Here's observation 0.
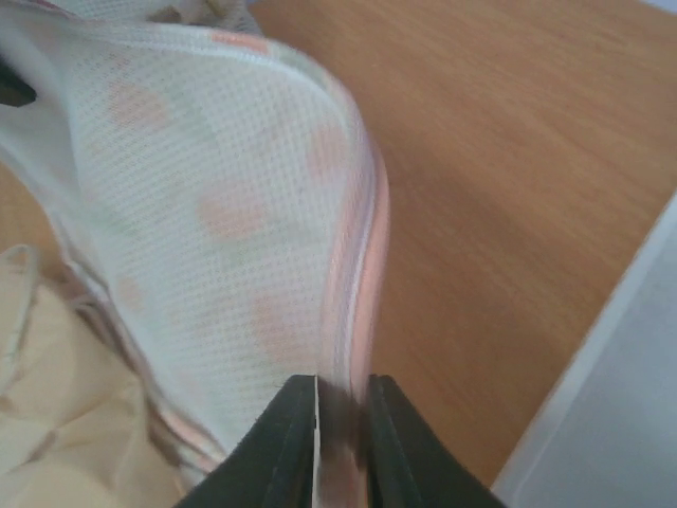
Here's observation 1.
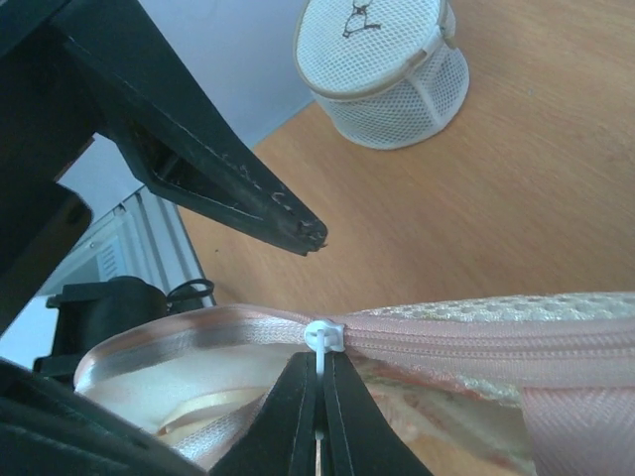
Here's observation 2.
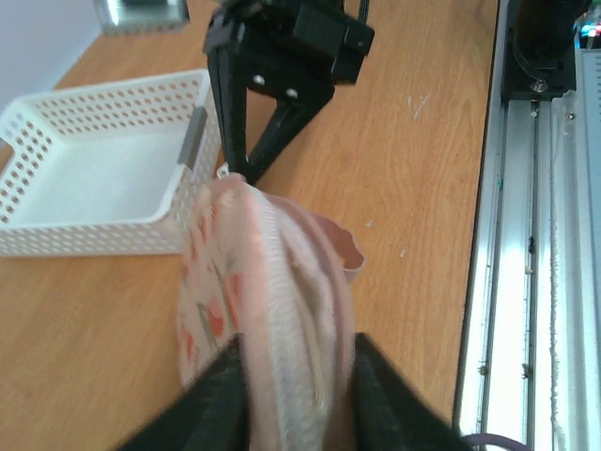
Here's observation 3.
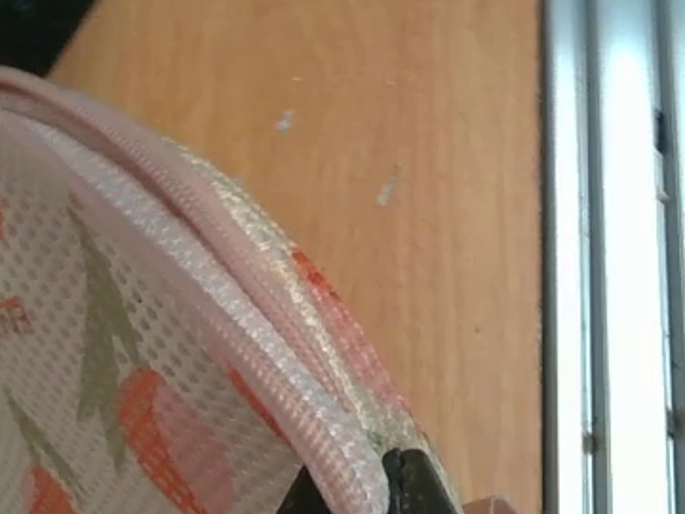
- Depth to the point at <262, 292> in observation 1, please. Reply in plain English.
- 40.7 cm, roughly.
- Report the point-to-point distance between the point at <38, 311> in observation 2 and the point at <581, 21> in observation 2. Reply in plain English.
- approx 72.3 cm
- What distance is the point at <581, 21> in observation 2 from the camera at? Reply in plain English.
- It's about 44.5 cm away.
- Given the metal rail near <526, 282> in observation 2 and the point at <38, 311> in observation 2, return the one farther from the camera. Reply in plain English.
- The point at <38, 311> in observation 2.
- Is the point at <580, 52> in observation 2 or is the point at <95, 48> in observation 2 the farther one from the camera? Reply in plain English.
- The point at <95, 48> in observation 2, by depth.
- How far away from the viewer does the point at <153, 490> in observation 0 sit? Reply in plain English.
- Roughly 18.4 cm from the viewpoint.
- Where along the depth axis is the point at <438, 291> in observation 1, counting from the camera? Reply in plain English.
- Depth: 33.1 cm.
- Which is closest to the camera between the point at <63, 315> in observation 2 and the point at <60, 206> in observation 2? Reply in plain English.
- Going with the point at <63, 315> in observation 2.
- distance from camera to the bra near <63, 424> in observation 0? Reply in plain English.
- Around 19.8 cm.
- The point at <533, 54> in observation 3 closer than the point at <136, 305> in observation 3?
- No.
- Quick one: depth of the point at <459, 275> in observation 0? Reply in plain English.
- About 25.2 cm.
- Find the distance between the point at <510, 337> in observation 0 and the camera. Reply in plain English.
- Close to 22.7 cm.
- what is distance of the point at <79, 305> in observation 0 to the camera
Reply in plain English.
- It's 25.1 cm away.
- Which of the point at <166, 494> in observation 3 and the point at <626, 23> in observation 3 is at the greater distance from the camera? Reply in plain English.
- Looks like the point at <626, 23> in observation 3.
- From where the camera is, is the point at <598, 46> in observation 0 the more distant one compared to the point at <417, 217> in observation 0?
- Yes.
